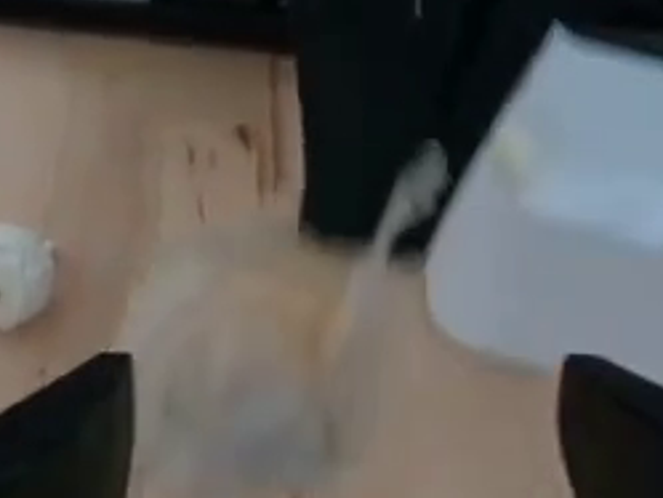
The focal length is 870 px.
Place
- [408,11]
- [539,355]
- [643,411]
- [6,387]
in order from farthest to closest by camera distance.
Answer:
1. [539,355]
2. [6,387]
3. [408,11]
4. [643,411]

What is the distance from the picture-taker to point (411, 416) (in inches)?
11.65

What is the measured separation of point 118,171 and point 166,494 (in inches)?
5.41

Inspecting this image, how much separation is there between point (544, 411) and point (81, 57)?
246 millimetres

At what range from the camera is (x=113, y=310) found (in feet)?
0.977

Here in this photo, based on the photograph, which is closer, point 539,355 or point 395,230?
point 395,230

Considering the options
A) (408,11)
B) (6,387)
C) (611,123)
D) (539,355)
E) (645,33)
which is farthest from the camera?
(645,33)

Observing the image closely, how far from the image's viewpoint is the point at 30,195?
0.323 meters

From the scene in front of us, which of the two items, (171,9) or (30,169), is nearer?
(30,169)

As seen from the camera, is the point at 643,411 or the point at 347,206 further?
the point at 347,206

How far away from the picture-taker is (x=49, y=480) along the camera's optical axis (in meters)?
0.076

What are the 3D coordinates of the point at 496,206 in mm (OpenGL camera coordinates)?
(50, 13, -265)

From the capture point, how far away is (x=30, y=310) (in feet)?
0.916

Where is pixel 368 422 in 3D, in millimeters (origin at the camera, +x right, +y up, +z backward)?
(12, -58, -290)

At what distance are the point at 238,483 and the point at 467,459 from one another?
78mm

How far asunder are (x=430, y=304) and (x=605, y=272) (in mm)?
74

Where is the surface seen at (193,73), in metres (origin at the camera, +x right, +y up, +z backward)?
(-0.063, 0.080, -0.389)

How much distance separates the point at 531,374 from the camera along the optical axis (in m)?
0.318

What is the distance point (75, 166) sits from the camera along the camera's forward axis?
0.338m

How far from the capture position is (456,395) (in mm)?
306

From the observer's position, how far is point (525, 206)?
0.258 meters

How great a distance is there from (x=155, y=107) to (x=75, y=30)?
0.196 ft

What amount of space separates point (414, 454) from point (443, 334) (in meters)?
0.052
